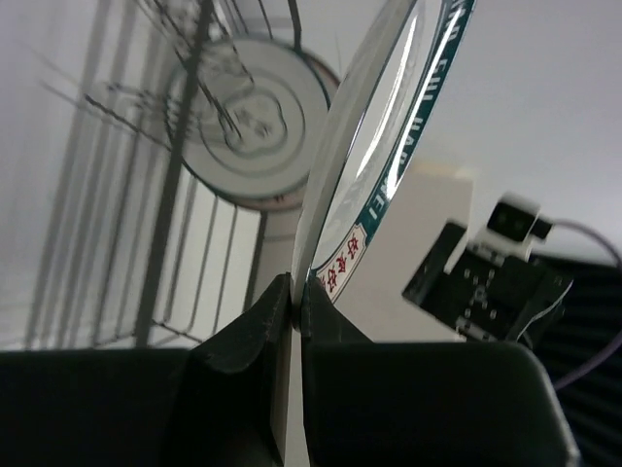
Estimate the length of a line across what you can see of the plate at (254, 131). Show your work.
Physical size ≈ 18.1 cm
Opposite edges: (240, 199), (274, 42)
Size in the image = √((274 - 240)² + (199 - 42)²) = 161 px
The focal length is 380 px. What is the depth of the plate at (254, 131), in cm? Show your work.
Depth = focal length · physical size / size in the image = 380 · 18.1 / 161 = 42.7 cm
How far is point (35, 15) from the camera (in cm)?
23.1
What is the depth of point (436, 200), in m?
1.081
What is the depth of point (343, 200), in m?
0.185
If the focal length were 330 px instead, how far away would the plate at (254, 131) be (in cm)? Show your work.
Depth = focal length · physical size / size in the image = 330 · 18.1 / 161 = 37.1 cm
